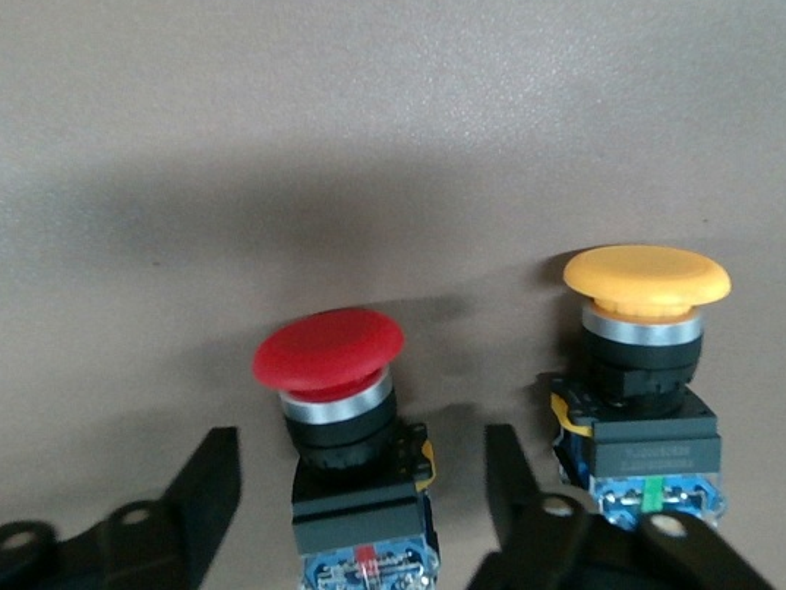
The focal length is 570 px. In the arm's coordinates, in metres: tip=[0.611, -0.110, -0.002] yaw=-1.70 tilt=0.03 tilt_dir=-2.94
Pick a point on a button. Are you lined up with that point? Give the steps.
Button: at (344, 431)
Spot straight below the gripper: (361, 447)
Gap right in the picture ≈ -0.003 m
Gap up in the picture ≈ 0.016 m
Picture right, in the arm's axes = (cos(yaw), sin(yaw)) = (cos(-1.70), sin(-1.70)) = (-0.129, -0.992)
Picture up, in the arm's axes = (-sin(yaw), cos(yaw)) = (0.992, -0.129)
Move = gap right * picture right + gap up * picture up = -0.003 * (-0.129, -0.992) + 0.016 * (0.992, -0.129) = (0.016, 0.001) m
New position = tip + move = (0.611, -0.110) + (0.016, 0.001) = (0.627, -0.109) m
Length of the move = sqrt(0.016^2 + 0.001^2) = 0.016 m
Lined up (within 0.02 m)? 0.016 < 0.02, so yes
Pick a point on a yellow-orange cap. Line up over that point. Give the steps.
Yellow-orange cap: at (646, 277)
Spot straight below the gripper: (361, 447)
Gap right in the picture ≈ 0.072 m
Gap up in the picture ≈ 0.054 m
Picture right, in the arm's axes = (cos(yaw), sin(yaw)) = (cos(-1.70), sin(-1.70)) = (-0.129, -0.992)
Picture up, in the arm's axes = (-sin(yaw), cos(yaw)) = (0.992, -0.129)
Move = gap right * picture right + gap up * picture up = 0.072 * (-0.129, -0.992) + 0.054 * (0.992, -0.129) = (0.044, -0.078) m
New position = tip + move = (0.611, -0.110) + (0.044, -0.078) = (0.655, -0.188) m
Length of the move = sqrt(0.044^2 + (-0.078)^2) = 0.090 m
Already lined up (within 0.02 m)? 0.090 >= 0.02, so no
